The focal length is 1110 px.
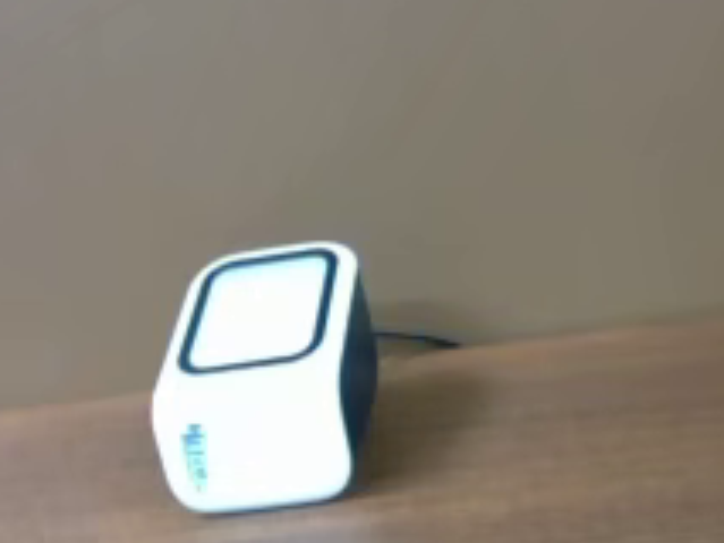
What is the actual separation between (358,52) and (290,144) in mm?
65

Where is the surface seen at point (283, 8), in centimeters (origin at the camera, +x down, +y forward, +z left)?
(-13.4, 59.6, 3.6)

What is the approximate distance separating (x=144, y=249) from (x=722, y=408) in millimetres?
342

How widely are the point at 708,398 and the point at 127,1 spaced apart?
0.360m

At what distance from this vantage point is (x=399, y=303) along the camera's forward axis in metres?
0.649

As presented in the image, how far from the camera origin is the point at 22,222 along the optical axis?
0.676m

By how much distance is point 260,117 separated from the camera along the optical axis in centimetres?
62.2

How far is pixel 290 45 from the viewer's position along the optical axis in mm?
603

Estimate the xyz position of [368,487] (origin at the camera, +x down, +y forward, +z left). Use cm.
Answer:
(10.2, 52.2, -0.5)

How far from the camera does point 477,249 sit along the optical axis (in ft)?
2.055

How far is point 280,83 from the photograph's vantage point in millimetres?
612

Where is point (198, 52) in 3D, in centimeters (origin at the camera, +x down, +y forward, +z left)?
(-11.3, 61.4, 8.1)

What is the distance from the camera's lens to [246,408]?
51.2 cm

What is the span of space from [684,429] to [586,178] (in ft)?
0.531

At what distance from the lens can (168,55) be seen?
2.030ft

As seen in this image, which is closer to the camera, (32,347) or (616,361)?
(616,361)

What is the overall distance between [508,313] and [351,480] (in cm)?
15.8

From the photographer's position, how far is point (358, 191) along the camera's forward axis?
62.7 cm

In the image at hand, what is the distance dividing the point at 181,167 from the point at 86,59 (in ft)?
0.237
